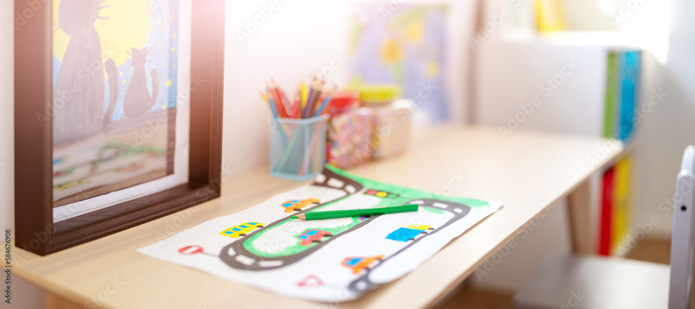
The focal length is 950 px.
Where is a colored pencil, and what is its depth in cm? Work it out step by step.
Position in the image: (356, 212)
Opposite edges: (292, 218), (417, 208)
Size in the image = √((417 - 292)² + (218 - 208)²) = 125 px
Actual size ≈ 17.5 cm
Depth = focal length × actual size / size in the image = 950 × 17.5 / 125 = 133.0 cm
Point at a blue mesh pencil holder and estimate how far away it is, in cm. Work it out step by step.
Position in the image: (297, 147)
Opposite edges: (287, 178), (308, 118)
Size in the image = √((308 - 287)² + (178 - 118)²) = 64 px
Actual size ≈ 10.2 cm
Depth = focal length × actual size / size in the image = 950 × 10.2 / 64 = 151.4 cm
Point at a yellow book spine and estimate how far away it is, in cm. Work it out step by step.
Position in the image: (621, 203)
Opposite edges: (616, 252), (625, 156)
Size in the image = √((625 - 616)² + (252 - 156)²) = 96 px
Actual size ≈ 24.4 cm
Depth = focal length × actual size / size in the image = 950 × 24.4 / 96 = 241.5 cm
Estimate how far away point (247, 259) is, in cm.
118.2
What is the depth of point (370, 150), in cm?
166.8
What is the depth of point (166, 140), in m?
1.380
